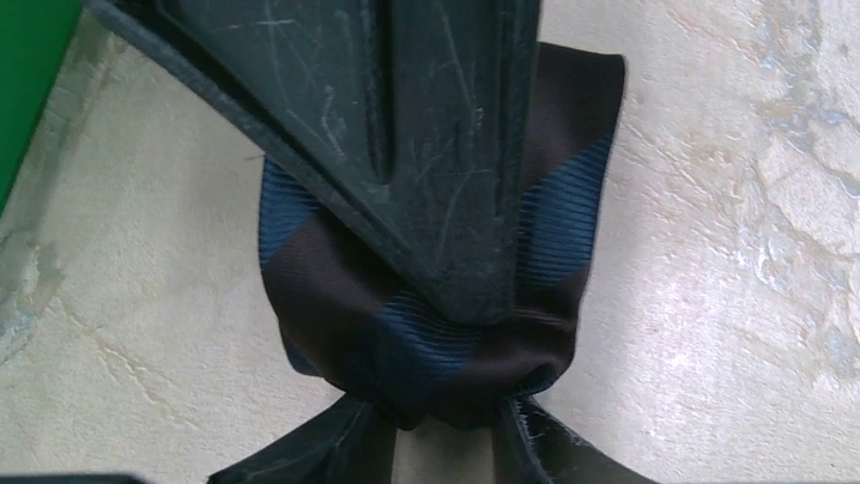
Is the green compartment organizer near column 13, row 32 leftward or rightward of the gripper?

left

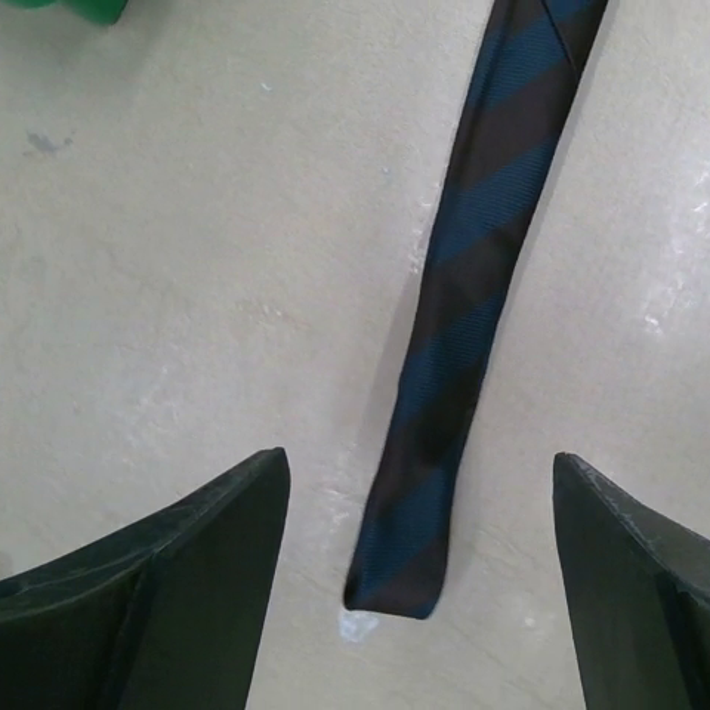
Is the striped necktie leftward or rightward of the gripper?

right

